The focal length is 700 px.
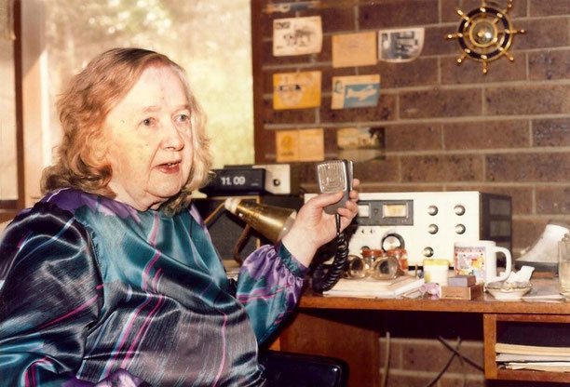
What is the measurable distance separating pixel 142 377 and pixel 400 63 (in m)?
1.79

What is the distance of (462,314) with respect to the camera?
2.79m

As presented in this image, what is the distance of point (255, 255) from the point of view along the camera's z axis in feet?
5.97

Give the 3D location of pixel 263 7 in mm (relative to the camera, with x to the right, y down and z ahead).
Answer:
(-93, -786, 2963)

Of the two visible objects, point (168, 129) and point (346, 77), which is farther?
point (346, 77)

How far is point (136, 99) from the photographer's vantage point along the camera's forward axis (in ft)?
4.74

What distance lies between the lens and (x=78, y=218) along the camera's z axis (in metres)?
1.38

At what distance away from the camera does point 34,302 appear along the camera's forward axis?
1188mm

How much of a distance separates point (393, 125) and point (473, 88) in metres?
0.34

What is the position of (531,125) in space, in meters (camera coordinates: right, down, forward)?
(0.92, -0.26, 2.63)

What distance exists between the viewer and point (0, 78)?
9.83ft

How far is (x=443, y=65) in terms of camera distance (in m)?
2.71

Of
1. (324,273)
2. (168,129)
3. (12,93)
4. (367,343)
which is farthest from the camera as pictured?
(12,93)

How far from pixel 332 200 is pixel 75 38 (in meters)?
2.01

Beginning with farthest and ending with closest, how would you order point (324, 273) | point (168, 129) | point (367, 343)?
1. point (367, 343)
2. point (324, 273)
3. point (168, 129)

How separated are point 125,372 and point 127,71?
61 centimetres

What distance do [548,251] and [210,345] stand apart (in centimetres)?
118

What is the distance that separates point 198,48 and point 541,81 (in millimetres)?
1442

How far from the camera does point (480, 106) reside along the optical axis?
268cm

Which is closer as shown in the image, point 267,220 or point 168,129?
point 168,129

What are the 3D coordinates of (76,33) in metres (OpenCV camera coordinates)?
(-0.98, -0.75, 3.29)

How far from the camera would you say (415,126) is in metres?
2.77
